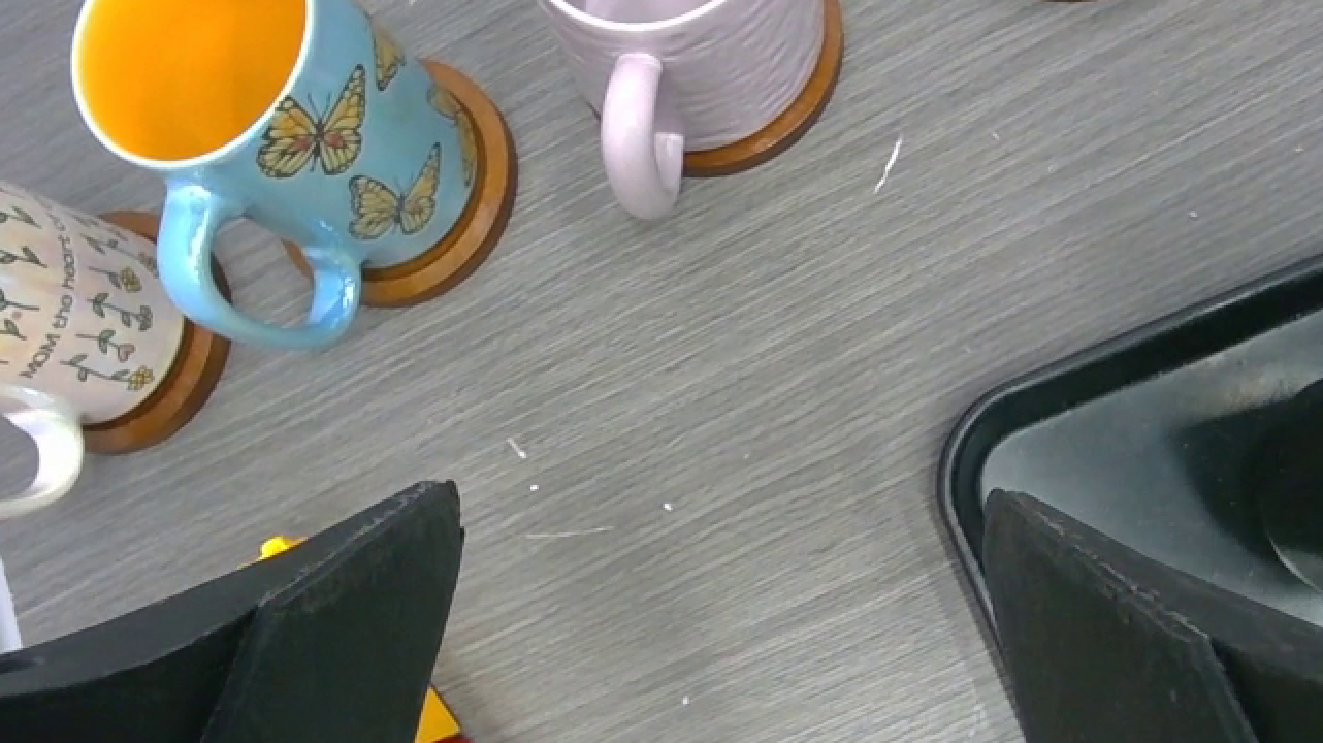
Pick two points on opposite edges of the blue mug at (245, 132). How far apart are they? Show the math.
Physical size ≈ 8.9 cm
Edges: (164, 210), (369, 15)
Size in pixels = √((369 - 164)² + (210 - 15)²) = 283 px
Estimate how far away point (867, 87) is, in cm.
35.9
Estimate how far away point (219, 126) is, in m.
0.32
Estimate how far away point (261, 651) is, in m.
0.09
